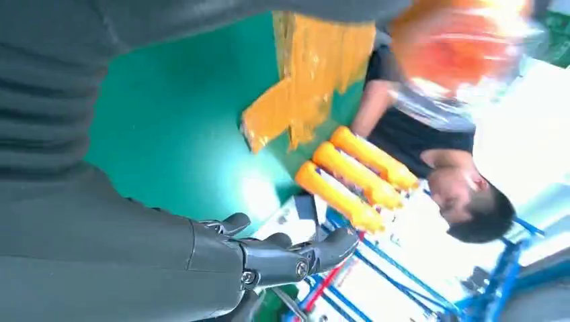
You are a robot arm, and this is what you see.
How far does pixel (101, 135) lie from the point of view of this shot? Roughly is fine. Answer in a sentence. I'd say 13 inches.
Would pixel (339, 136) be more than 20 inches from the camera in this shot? Yes.
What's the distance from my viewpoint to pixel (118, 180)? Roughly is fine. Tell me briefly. Close to 15 inches.
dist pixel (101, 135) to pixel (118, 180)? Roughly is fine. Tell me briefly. Just about 3 inches.
